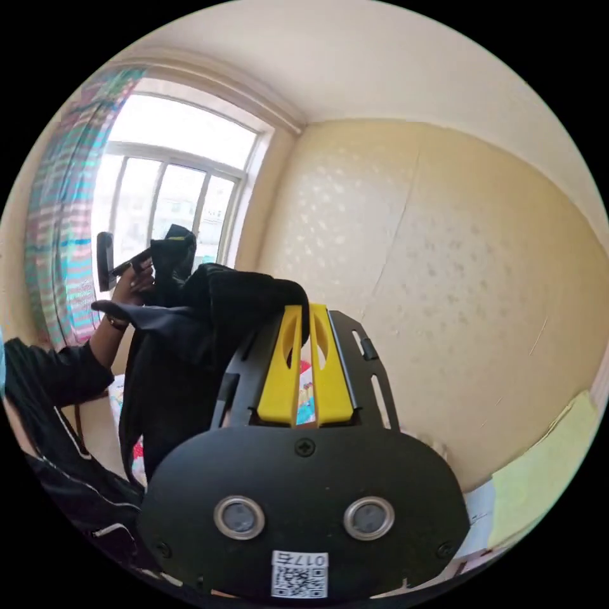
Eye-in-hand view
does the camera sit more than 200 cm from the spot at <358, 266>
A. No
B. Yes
A.
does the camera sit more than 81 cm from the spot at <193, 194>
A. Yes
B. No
A.
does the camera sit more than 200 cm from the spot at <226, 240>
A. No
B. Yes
A.
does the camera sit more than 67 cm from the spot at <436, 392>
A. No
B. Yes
B.
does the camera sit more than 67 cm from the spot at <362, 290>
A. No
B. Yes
B.
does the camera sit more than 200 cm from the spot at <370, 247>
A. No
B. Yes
A.
